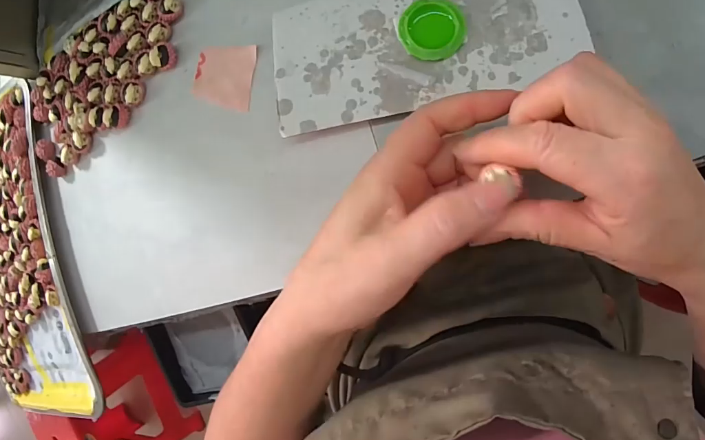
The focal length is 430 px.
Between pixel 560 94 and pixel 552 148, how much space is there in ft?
0.076

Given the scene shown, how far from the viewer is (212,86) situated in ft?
0.921

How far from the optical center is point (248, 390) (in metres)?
0.251

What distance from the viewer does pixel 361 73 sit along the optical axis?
23.9 cm

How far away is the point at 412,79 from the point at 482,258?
0.605 feet

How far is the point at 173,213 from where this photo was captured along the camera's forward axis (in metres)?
0.301

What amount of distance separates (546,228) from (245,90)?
210 mm

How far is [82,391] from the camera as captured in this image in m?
0.369

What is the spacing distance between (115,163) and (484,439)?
1.091ft

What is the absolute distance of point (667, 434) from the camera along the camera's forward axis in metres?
0.151

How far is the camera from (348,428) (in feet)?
0.729

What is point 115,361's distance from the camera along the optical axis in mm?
1168

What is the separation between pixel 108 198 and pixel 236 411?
0.202 m

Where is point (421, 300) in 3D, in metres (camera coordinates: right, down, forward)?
(0.061, 0.073, 0.375)

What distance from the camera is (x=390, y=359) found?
36.5 cm

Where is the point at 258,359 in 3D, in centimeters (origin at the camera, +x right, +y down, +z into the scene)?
(-5.7, 8.2, 23.7)

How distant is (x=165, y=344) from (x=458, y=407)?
0.823 m

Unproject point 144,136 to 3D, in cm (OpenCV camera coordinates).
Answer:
(-16.5, -6.3, 30.1)
